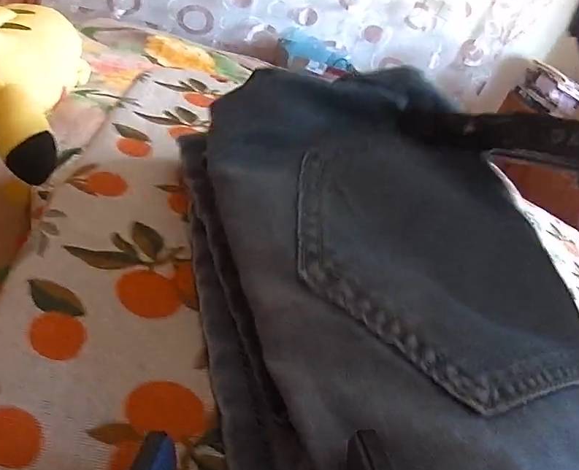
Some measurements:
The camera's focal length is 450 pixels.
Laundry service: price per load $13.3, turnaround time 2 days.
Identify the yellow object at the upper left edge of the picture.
A yellow plush-like toy
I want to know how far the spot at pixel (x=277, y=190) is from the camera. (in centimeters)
19.2
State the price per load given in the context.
$13.3
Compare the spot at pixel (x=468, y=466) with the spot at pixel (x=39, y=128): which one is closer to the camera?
spot at pixel (x=468, y=466)
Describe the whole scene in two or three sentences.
A folded or draped pair of dark grey denim jeans lies on a light fabric printed with orange fruit and green leaves. Part of a yellow plush-like object is visible on the left, and a dark, blurry bar-like object reaches in from the right. Behind them is a pale surface with a pattern of circles.
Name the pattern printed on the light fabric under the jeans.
Orange fruit with leaves
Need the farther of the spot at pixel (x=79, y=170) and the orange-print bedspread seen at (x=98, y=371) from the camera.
spot at pixel (x=79, y=170)
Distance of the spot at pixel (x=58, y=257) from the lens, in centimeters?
15.9
